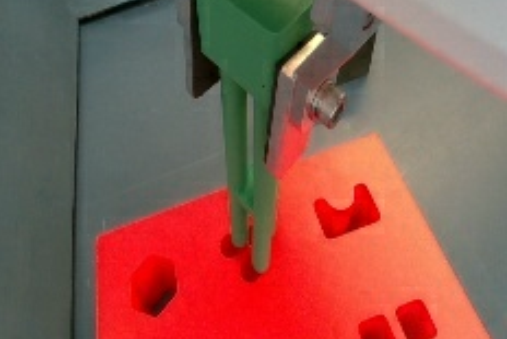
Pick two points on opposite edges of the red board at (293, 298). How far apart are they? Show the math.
Physical span: about 23.7 cm
Edge pixels: (99, 298), (466, 298)
Span in the image = 466 - 99 = 367 px
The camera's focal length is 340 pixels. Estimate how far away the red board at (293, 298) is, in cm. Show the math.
Distance from the camera = focal length * physical span / span in the image = 340 * 23.7 / 367 = 22.0 cm
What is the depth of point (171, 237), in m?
0.254
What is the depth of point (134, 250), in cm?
25.2
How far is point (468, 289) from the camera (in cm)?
25.7
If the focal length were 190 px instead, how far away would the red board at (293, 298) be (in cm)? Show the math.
Distance from the camera = focal length * physical span / span in the image = 190 * 23.7 / 367 = 12.3 cm
